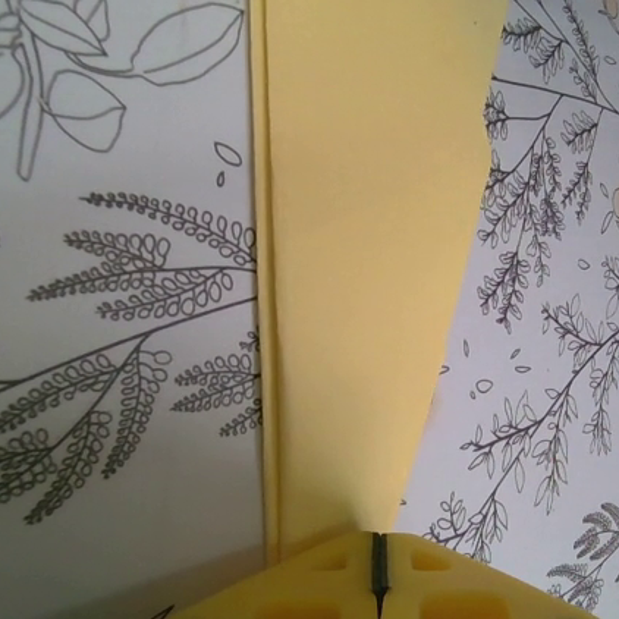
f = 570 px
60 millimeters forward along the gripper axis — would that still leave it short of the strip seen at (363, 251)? nope
